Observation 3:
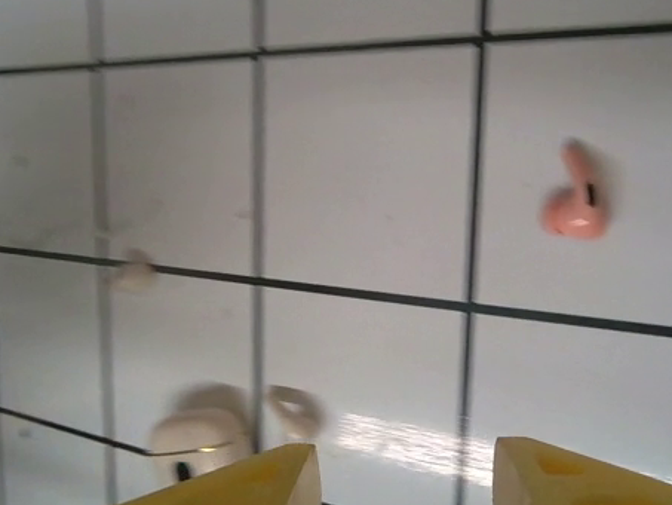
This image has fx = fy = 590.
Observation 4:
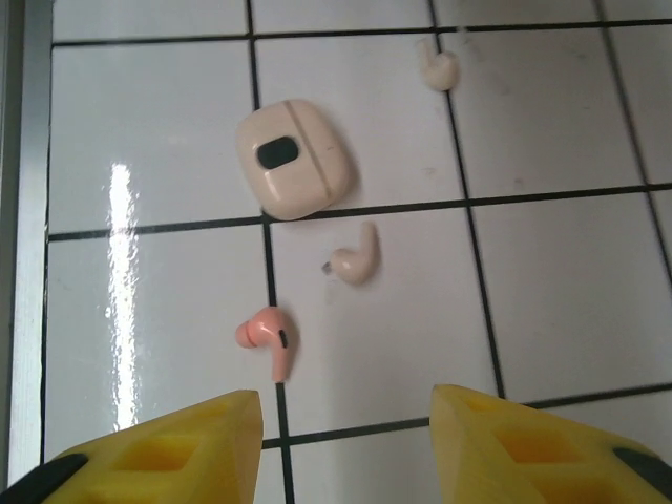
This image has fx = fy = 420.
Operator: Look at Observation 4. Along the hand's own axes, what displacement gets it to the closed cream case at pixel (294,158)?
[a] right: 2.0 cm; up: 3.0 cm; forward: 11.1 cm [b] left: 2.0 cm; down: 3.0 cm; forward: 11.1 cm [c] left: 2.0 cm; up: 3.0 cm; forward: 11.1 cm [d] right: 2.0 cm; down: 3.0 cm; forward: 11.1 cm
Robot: [c] left: 2.0 cm; up: 3.0 cm; forward: 11.1 cm
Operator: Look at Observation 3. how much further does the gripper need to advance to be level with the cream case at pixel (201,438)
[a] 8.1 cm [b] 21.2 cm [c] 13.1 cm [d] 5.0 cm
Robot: [c] 13.1 cm
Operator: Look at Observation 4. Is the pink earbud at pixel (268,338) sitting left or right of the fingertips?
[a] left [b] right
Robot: [a] left
